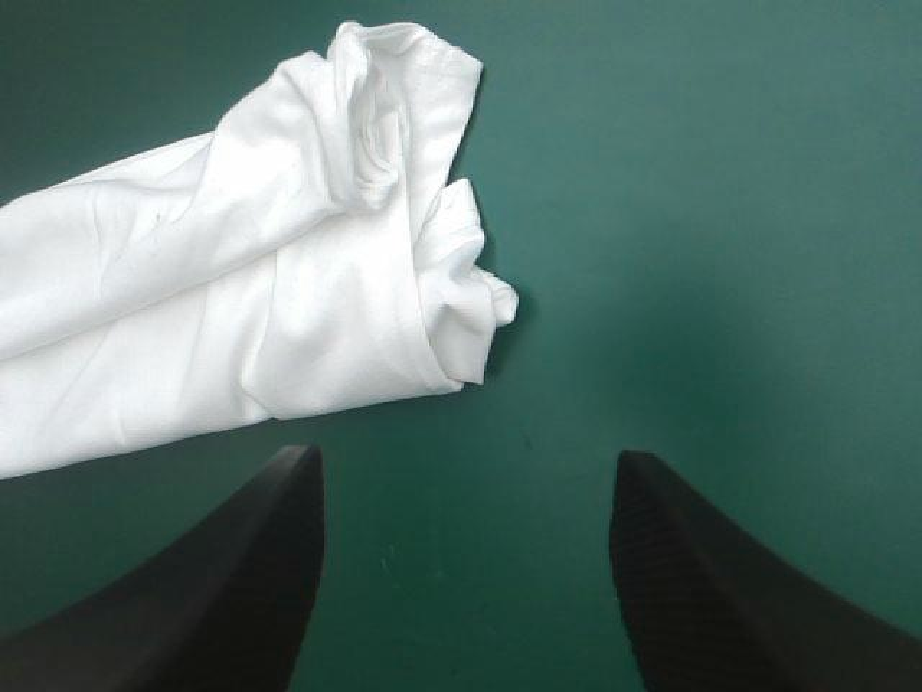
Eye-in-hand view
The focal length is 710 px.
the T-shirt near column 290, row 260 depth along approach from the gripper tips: 16.4 centimeters
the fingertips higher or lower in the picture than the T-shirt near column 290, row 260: lower
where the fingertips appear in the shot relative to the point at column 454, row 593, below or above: above
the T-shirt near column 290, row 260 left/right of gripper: left
